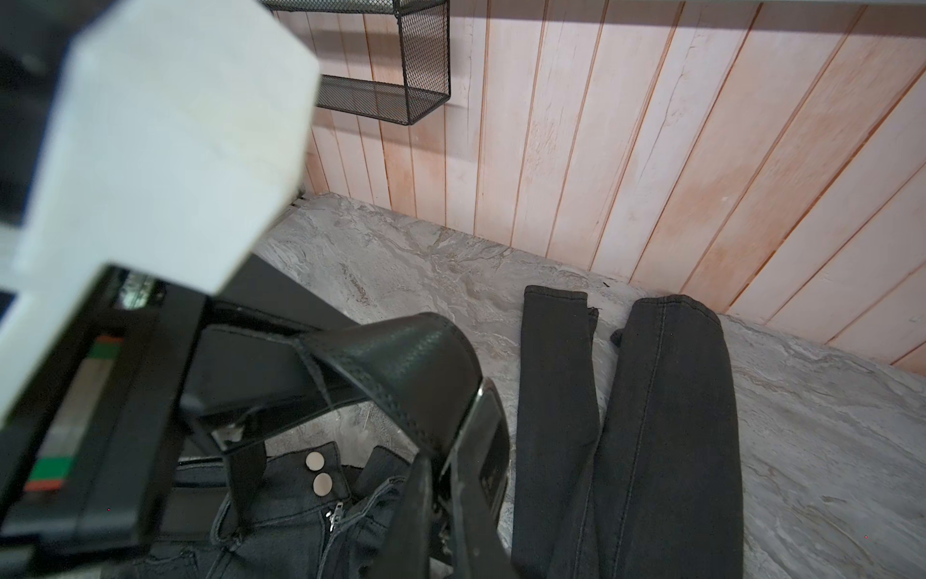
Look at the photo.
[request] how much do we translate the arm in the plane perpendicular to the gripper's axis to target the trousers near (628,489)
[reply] right 192 mm, down 242 mm
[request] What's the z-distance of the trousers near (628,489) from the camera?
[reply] approximately 339 mm
